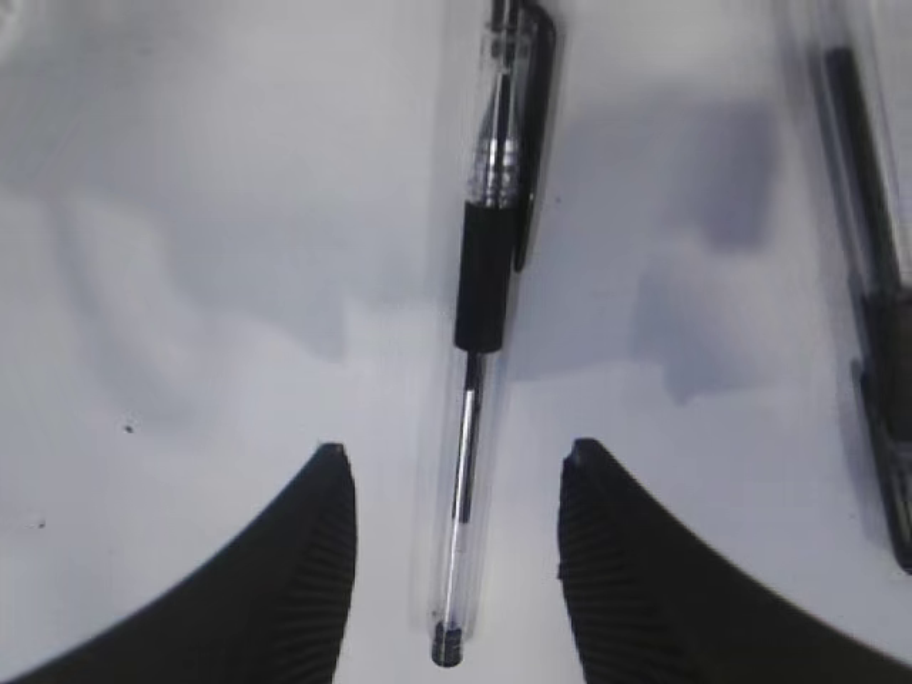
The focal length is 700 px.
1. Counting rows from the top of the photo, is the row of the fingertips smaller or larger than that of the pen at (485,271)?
Larger.
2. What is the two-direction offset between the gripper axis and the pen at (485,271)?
Right 0.3 inches / up 1.0 inches.
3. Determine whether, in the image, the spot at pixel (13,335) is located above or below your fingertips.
Above.
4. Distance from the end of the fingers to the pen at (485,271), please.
1.5 inches.
